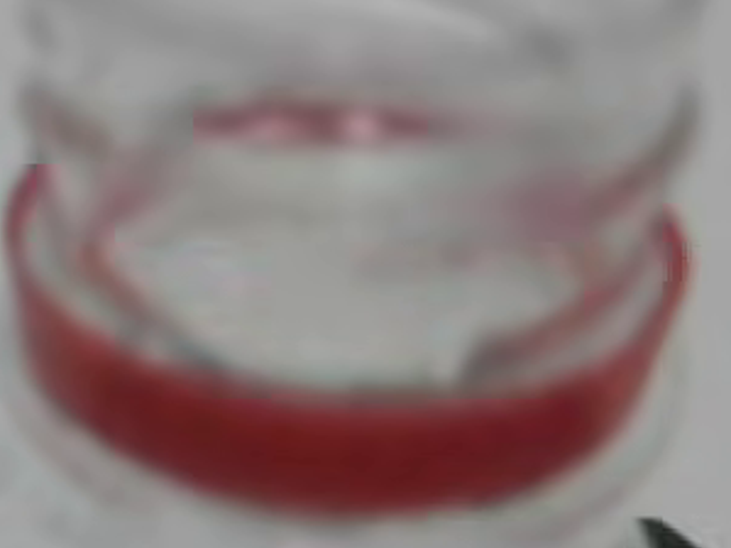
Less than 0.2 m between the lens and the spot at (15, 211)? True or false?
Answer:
False
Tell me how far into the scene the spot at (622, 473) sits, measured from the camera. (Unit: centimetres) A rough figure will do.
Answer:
33 cm
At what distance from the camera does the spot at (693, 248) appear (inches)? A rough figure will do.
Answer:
12 in
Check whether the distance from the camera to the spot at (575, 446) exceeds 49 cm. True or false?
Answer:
False
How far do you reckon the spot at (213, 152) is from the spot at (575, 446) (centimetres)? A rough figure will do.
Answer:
13 cm
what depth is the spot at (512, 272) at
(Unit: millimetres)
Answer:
314 mm
